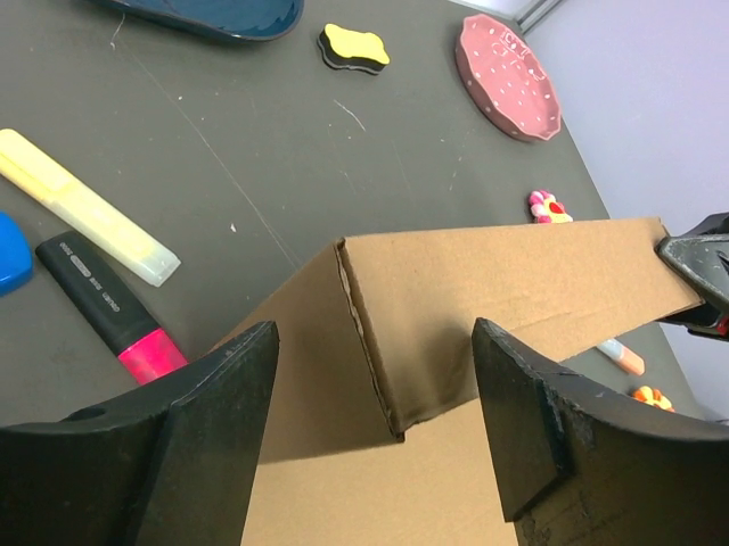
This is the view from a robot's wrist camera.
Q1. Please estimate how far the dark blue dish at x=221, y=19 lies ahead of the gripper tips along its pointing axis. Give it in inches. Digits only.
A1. 12.0

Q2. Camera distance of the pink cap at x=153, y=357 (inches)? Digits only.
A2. 9.6

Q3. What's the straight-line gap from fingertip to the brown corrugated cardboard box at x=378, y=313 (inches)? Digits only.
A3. 0.7

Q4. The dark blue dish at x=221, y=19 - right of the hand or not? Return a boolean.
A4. False

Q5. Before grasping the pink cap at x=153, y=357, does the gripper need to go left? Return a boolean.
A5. True

